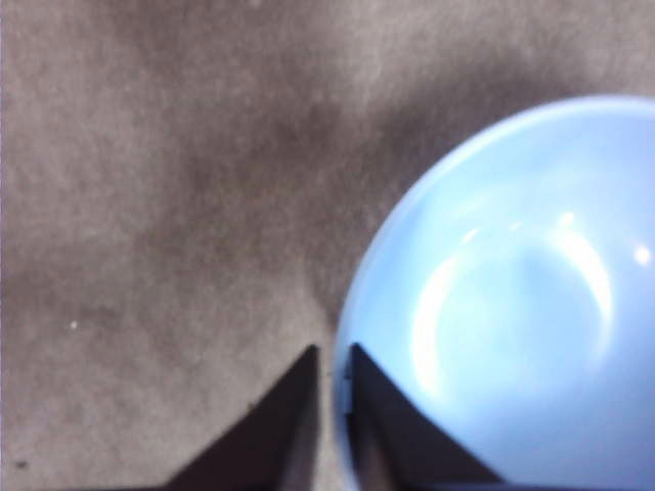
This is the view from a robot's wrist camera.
- distance from camera to the surface at (439, 229), in cm?
- 14.1 cm
- How far from the camera would you say the surface at (567, 228) is, in cm?
- 15.1 cm
- Camera-to-surface at (546, 24) range, in cm?
- 17.0 cm
- is the blue bowl @ (512, 308) closer than 30 cm to the camera
- yep
- The surface at (575, 232) is less than 9 cm from camera, true?
- nope
- How far back from the lens is the surface at (76, 104), in cm?
- 14.9 cm
